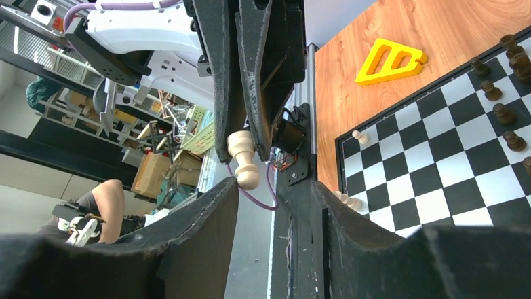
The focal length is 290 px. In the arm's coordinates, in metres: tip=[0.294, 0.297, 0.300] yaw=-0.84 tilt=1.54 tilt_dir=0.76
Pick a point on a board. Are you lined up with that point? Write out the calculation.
Board: at (434, 173)
Spot straight below the gripper: (273, 183)
Error right in the image ≈ 0.001 m
Error up in the image ≈ 0.120 m
Image right, in the arm's axes = (cos(yaw), sin(yaw)) = (cos(-0.84), sin(-0.84)) = (0.667, -0.745)
Image up, in the arm's axes = (-sin(yaw), cos(yaw)) = (0.745, 0.667)
Move = error right × image right + error up × image up = 0.001 × (0.667, -0.745) + 0.120 × (0.745, 0.667) = (0.090, 0.079) m
Target = tip + move = (0.294, 0.297) + (0.090, 0.079) = (0.384, 0.376) m
Length of the move = √(0.090² + 0.079²) = 0.120 m
Lined up (within 0.02 m)? 0.120 ≥ 0.02, so no
